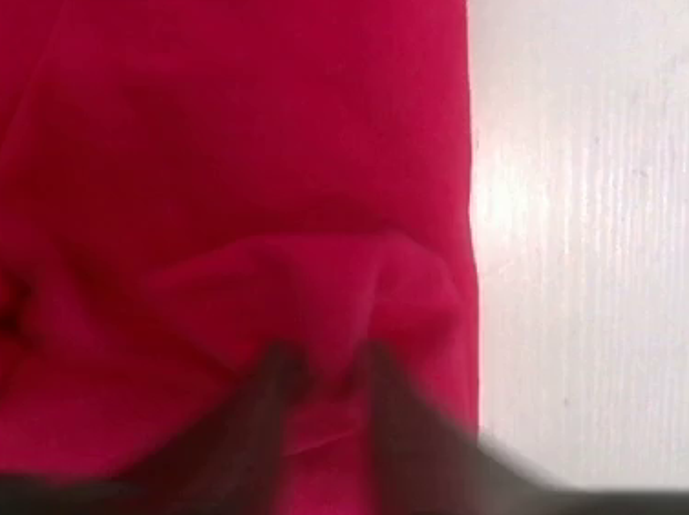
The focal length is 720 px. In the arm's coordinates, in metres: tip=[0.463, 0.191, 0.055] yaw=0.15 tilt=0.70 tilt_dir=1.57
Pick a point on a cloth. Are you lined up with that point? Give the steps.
Cloth: at (198, 108)
Going straight down, the gripper lands at: (314, 351)
Offset right in the image ≈ -0.024 m
Offset up in the image ≈ 0.053 m
Image right, in the arm's axes = (cos(yaw), sin(yaw)) = (cos(0.15), sin(0.15)) = (0.989, 0.149)
Image up, in the arm's axes = (-sin(yaw), cos(yaw)) = (-0.149, 0.989)
Move = offset right × image right + offset up × image up = -0.024 × (0.989, 0.149) + 0.053 × (-0.149, 0.989) = (-0.032, 0.049) m
New position = tip + move = (0.463, 0.191) + (-0.032, 0.049) = (0.431, 0.240) m
Length of the move = √((-0.032)² + 0.049²) = 0.059 m
Lined up (within 0.02 m)? 0.059 ≥ 0.02, so no
